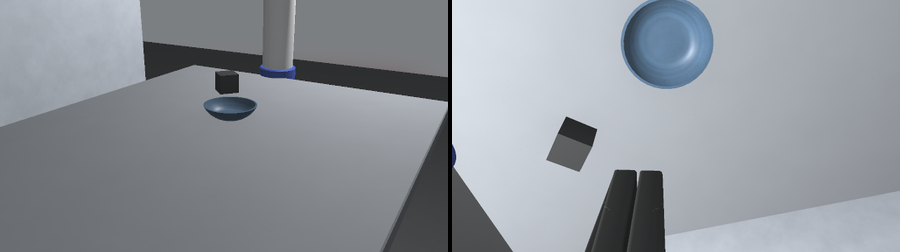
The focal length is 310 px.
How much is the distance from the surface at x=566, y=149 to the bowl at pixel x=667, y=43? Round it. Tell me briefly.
Looks like 7 inches.

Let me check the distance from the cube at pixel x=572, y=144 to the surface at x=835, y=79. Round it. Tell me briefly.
Straight line: 13 inches.

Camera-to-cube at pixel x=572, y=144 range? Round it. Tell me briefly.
It's roughly 14 inches from the lens.

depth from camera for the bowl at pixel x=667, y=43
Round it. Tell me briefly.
Estimated at 13 inches.

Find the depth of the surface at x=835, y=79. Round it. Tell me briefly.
Maybe 15 inches.

